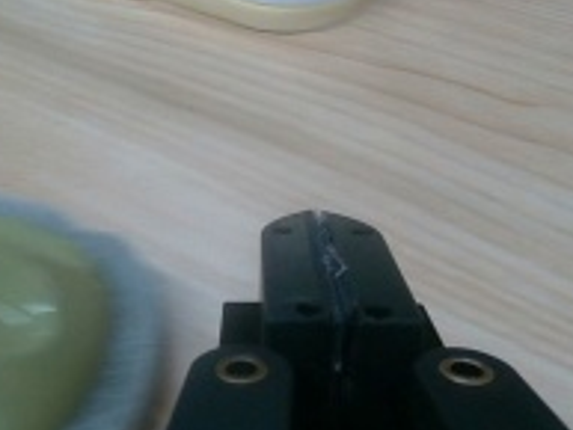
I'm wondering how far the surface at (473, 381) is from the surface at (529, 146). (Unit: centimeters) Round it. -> 14 cm
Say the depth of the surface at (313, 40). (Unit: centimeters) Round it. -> 23 cm
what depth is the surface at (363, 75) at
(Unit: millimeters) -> 220 mm
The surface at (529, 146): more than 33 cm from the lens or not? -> no
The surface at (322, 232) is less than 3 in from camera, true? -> no
